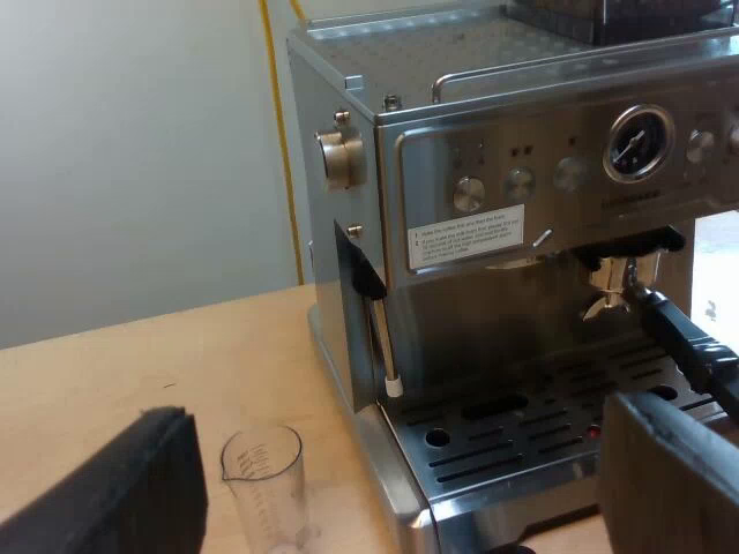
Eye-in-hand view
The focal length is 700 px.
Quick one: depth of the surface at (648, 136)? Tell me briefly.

The surface at (648, 136) appears at a camera distance of 39.1 cm.

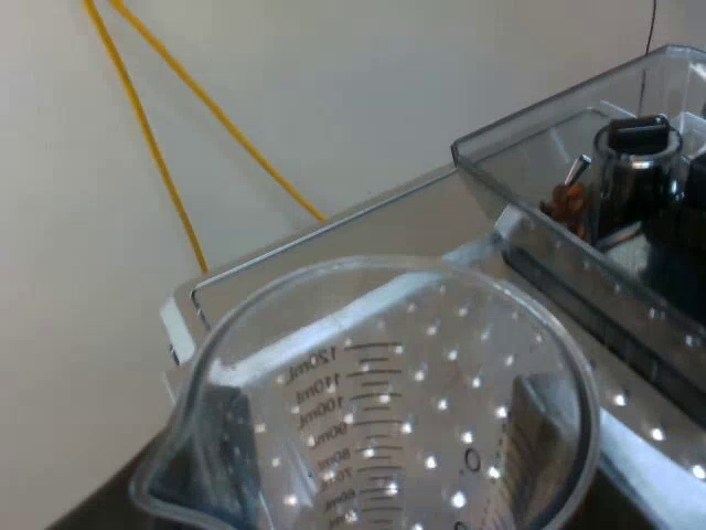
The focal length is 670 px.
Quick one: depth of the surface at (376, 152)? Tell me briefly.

The surface at (376, 152) appears at a camera distance of 112.6 cm.

